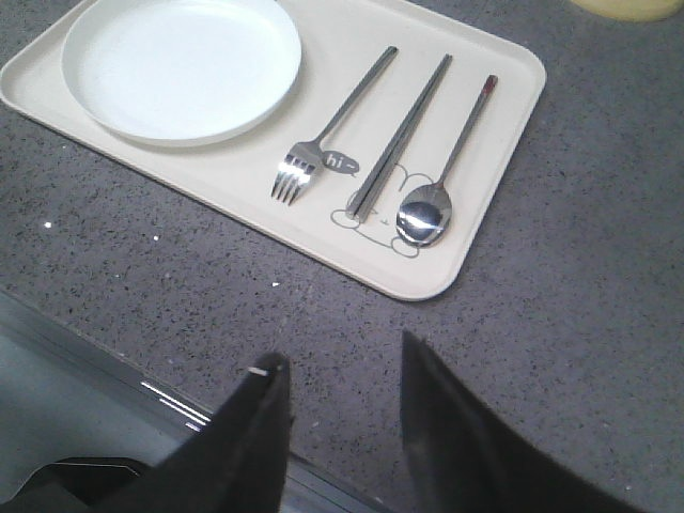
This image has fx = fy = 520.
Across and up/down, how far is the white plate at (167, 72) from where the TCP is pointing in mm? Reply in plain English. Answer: It needs 142 mm left and 51 mm up.
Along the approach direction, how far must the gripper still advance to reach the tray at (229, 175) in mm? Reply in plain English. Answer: The tray is 277 mm ahead.
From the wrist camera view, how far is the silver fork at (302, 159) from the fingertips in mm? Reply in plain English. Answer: The gap is 278 mm.
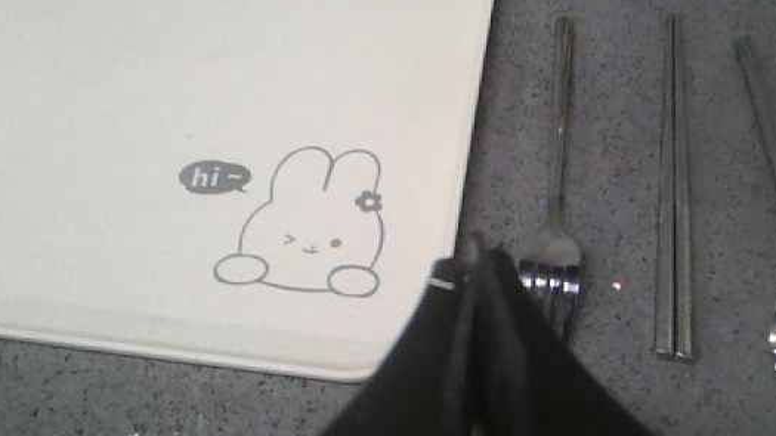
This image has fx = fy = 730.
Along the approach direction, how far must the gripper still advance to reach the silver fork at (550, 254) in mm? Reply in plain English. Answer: The silver fork at (550, 254) is 162 mm ahead.
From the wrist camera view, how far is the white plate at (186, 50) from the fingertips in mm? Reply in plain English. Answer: The gap is 302 mm.
